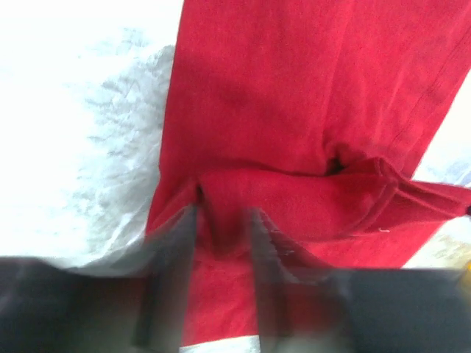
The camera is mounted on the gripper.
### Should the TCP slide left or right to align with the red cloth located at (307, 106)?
Right.

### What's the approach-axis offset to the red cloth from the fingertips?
8.5 cm.

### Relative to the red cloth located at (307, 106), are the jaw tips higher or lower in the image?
Lower.

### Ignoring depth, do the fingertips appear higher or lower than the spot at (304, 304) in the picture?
Higher.

